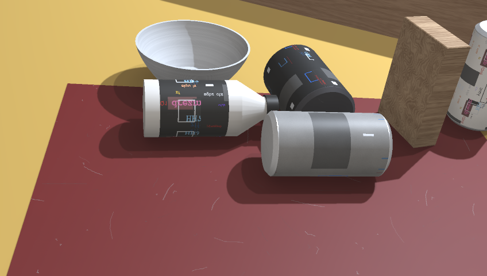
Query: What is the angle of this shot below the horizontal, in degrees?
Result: 34
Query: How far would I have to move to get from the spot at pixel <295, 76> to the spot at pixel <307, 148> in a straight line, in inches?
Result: 5
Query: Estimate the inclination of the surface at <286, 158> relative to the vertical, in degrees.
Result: 8
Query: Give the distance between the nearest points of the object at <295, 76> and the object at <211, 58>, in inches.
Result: 1
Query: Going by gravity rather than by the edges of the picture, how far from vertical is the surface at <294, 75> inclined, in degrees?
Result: 51
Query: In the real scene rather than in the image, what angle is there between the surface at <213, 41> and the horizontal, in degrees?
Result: 60
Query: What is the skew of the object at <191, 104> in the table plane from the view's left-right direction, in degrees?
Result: 10
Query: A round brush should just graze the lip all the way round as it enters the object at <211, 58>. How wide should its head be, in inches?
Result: 5
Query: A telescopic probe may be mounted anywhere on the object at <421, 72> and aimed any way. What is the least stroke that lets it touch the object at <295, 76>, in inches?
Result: 3
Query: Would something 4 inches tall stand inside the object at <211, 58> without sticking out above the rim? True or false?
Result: False.
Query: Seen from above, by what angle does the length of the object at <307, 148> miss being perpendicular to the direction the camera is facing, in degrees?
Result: 8
